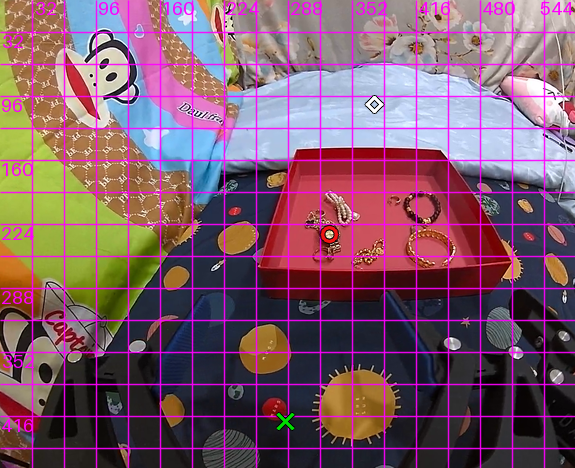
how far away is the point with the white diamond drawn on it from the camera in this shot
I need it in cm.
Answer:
57.7 cm.
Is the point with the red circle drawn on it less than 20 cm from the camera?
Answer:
Nope.
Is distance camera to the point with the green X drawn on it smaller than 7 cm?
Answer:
Nope.
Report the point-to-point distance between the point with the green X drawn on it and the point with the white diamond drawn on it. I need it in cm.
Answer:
69.2 cm.
